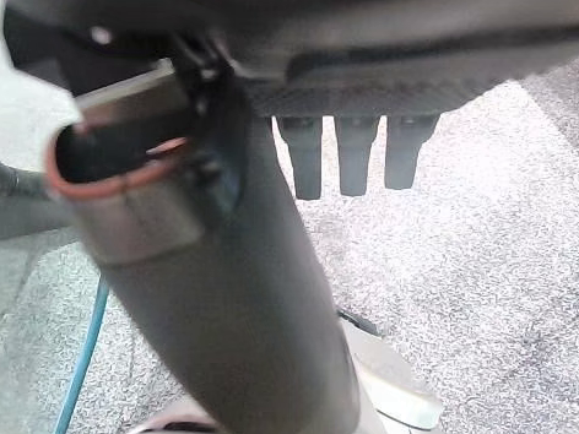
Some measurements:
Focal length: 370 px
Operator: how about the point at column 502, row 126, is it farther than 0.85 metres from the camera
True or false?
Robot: False.
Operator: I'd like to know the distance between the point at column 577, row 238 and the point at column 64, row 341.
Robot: 0.821 metres.
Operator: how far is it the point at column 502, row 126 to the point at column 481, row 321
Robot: 0.316 metres.
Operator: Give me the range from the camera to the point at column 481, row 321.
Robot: 0.539 metres.
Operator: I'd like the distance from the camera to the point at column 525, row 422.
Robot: 0.516 metres.
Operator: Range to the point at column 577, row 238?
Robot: 0.549 metres.
